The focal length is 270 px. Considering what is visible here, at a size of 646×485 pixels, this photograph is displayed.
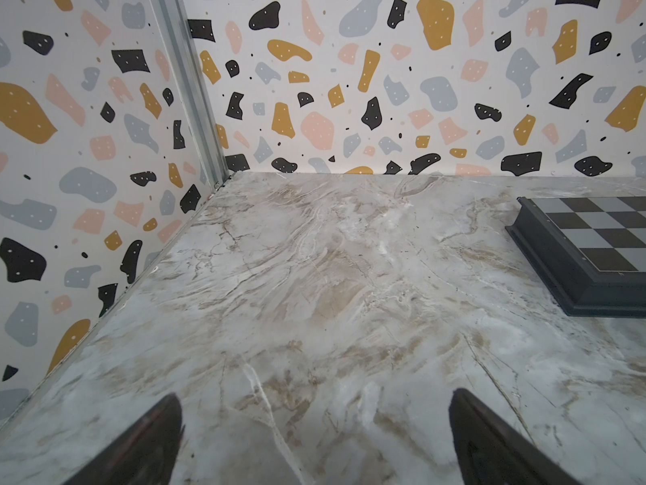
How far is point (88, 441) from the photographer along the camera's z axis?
0.177 m

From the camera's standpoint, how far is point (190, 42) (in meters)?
0.420

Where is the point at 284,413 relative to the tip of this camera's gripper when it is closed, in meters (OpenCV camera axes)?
(-0.023, 0.057, 0.094)

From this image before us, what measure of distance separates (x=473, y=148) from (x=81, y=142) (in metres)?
0.537

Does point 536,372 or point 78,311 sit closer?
point 536,372

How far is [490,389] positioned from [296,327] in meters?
0.152

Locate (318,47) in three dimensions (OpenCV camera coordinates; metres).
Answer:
(-0.007, -0.265, 0.410)

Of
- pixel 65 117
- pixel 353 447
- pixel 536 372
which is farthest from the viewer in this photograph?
pixel 65 117

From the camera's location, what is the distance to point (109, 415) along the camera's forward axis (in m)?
0.189

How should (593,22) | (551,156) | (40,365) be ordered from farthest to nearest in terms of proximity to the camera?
(551,156) > (593,22) > (40,365)

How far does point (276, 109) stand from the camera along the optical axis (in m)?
0.467

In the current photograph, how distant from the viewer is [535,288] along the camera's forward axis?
0.260m

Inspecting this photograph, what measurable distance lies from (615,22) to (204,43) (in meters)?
0.541

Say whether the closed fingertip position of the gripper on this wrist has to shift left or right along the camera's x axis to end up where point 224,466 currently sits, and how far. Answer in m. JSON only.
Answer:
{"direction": "left", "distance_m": 0.059}

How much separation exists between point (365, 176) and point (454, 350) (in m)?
0.306

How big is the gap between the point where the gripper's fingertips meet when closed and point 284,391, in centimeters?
11.9

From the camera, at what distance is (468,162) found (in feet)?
1.536

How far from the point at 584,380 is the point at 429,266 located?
5.39 inches

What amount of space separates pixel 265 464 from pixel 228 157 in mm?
484

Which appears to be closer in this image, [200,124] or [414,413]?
[414,413]

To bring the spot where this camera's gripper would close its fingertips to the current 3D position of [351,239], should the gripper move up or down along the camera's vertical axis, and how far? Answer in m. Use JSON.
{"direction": "up", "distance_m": 0.058}

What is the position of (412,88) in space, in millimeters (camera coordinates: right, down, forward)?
(133, -214, 421)

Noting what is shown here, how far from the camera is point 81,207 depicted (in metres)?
0.299

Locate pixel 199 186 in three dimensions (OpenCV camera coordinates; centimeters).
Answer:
(-23.0, -9.6, 50.3)

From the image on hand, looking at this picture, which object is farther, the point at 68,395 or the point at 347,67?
the point at 347,67

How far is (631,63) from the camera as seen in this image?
0.371 m

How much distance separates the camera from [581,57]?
375 millimetres
